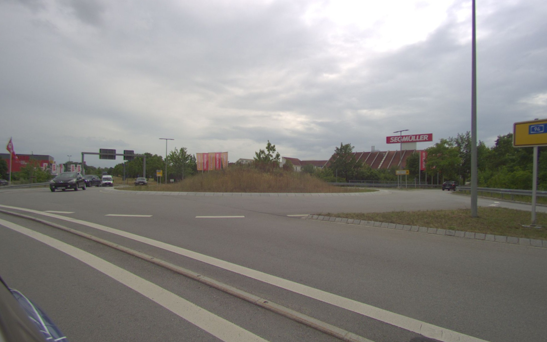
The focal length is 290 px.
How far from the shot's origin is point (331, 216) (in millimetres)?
9855

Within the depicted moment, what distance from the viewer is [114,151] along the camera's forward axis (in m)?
60.9

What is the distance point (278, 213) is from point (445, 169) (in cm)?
6117

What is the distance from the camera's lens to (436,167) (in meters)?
58.8

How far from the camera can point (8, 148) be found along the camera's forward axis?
1581 inches

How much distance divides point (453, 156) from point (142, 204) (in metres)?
62.6

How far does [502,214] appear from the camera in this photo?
10545 mm

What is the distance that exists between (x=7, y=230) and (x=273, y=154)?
5533 centimetres

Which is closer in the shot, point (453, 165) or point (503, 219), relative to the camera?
point (503, 219)

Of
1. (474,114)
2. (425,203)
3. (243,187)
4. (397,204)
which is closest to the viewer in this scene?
(474,114)

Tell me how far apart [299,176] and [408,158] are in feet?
208

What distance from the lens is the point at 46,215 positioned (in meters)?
9.41

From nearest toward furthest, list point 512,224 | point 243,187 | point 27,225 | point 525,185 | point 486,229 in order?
1. point 486,229
2. point 27,225
3. point 512,224
4. point 243,187
5. point 525,185

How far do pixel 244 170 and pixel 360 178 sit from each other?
41.0 meters

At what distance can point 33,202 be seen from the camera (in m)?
13.6

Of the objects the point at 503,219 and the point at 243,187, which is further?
the point at 243,187

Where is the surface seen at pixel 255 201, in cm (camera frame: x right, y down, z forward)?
(-89, 143, 1409)

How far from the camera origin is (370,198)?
18.2m

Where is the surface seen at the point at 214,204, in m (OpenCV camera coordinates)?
(-2.55, 1.43, 12.64)

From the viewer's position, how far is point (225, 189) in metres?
20.8

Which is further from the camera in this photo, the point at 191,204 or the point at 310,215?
the point at 191,204

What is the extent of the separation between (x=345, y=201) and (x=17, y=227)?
1308 cm

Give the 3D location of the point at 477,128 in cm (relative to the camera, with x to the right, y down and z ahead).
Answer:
(634, -127, 918)
